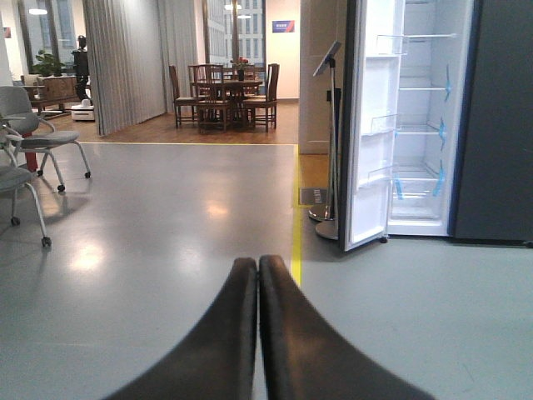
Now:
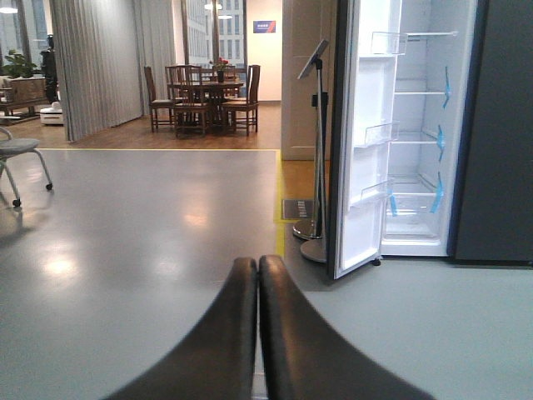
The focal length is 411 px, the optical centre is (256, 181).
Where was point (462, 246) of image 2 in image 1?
[461, 226]
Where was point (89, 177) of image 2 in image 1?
[121, 167]
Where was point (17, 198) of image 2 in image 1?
[61, 184]
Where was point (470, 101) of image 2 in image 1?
[467, 95]
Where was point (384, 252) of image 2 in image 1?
[390, 232]
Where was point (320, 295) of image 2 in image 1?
[332, 265]
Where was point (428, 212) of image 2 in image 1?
[431, 196]
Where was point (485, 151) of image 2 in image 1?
[481, 140]
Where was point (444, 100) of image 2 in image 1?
[445, 95]
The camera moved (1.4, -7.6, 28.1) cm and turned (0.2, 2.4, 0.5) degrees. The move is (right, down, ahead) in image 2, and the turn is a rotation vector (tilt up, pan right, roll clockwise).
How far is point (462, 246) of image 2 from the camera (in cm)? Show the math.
In image 1: (461, 226)
Lens distortion: small
With the camera's turn undone = (461, 226) rotated by (-0.2, -2.4, -0.5) degrees = (440, 225)
Shift in x = 440 - 462 = -22 px
Pixels from centre = 440 - 256 = 184 px
Depth = (focal length * move right - pixels from centre * move ahead) / shift = (411 * 1.4 - 184 * 28.1) / (-22) = (575.4 - 5170.4) / (-22) = -4595 / (-22) = 208.9 cm
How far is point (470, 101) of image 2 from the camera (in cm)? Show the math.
In image 1: (467, 95)
Lens distortion: small
With the camera's turn undone = (467, 95) rotated by (-0.2, -2.4, -0.5) degrees = (445, 96)
Shift in x = 445 - 470 = -25 px
Pixels from centre = 445 - 256 = 189 px
Depth = (focal length * move right - pixels from centre * move ahead) / shift = (411 * 1.4 - 189 * 28.1) / (-25) = (575.4 - 5310.9) / (-25) = -4735.5 / (-25) = 189.4 cm
